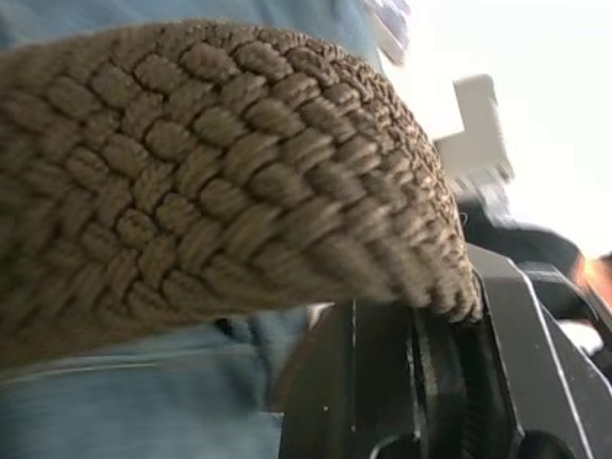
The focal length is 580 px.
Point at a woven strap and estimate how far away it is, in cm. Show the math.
Location: (149, 179)
Endpoints: (153, 25), (196, 322)
Size in pixels = sqrt((196 - 153)^2 + (322 - 25)^2) = 300 px
Physical size ≈ 3.3 cm
Distance = focal length * physical size / size in pixels = 580 * 3.3 / 300 = 6.4 cm
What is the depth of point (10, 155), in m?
0.061
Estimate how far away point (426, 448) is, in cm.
6.4
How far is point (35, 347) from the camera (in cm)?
6.7
